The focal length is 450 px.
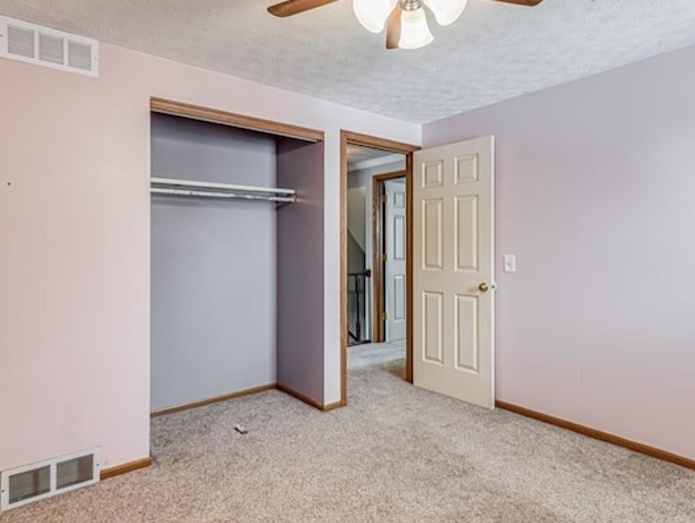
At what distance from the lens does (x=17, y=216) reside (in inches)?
83.6

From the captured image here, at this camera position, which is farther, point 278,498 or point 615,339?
point 615,339

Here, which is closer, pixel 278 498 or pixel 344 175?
pixel 278 498

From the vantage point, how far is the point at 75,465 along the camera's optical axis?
230 centimetres

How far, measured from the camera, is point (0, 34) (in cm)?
205

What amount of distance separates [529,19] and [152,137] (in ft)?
8.16

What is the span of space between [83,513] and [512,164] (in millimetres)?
3159

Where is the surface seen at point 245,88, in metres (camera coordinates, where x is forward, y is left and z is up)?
(2.82, 0.64, 1.09)

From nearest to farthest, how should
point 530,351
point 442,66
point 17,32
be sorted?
point 17,32, point 442,66, point 530,351

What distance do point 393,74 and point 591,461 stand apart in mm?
2479

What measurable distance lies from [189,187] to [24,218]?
1.16 meters

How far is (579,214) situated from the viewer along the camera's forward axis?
2.79 m

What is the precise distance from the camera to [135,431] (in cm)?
248

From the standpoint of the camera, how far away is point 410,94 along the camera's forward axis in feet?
9.89

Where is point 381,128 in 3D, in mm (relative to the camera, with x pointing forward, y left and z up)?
(3553, -277, 1071)

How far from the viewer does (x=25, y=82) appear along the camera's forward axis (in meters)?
2.12

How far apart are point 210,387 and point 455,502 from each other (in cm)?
210

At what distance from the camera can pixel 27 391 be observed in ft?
7.15

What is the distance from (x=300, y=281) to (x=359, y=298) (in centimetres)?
225

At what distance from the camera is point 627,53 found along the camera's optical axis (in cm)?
236

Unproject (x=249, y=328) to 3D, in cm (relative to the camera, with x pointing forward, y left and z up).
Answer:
(370, 79, -54)

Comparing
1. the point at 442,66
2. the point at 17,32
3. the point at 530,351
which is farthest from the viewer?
the point at 530,351
